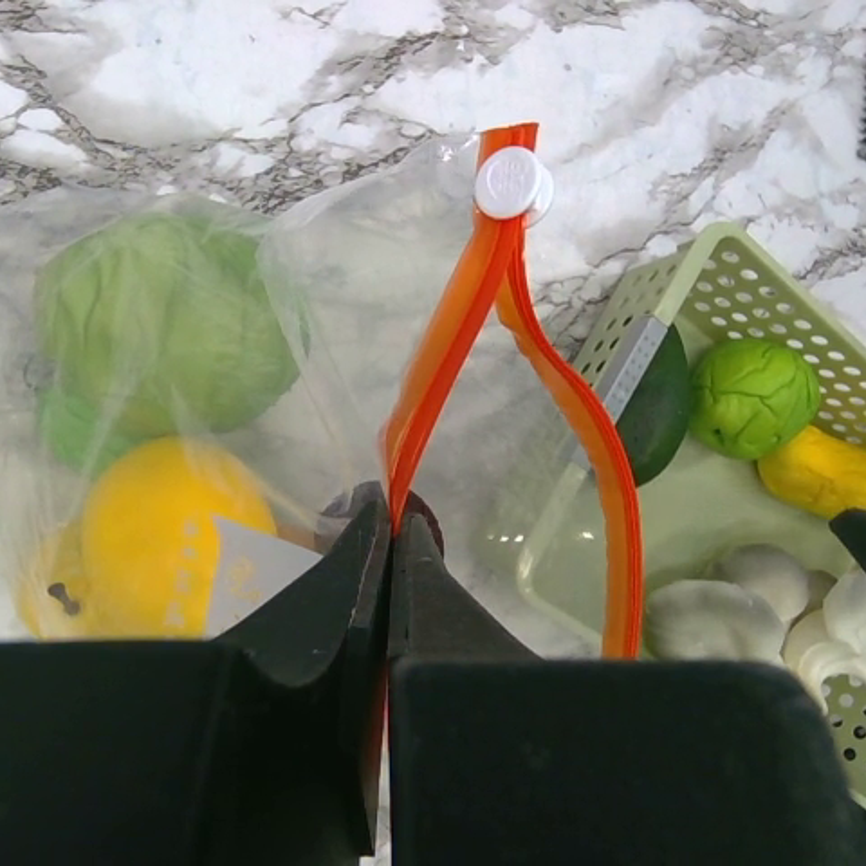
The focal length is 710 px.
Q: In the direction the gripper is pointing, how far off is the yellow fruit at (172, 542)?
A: 4.8 centimetres
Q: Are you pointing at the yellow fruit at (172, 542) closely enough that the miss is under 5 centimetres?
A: no
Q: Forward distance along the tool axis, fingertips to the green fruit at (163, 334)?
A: 15.3 centimetres
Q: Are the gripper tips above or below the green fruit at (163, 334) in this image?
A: below
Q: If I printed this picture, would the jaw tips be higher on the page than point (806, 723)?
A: yes
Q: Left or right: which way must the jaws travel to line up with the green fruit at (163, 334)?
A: left
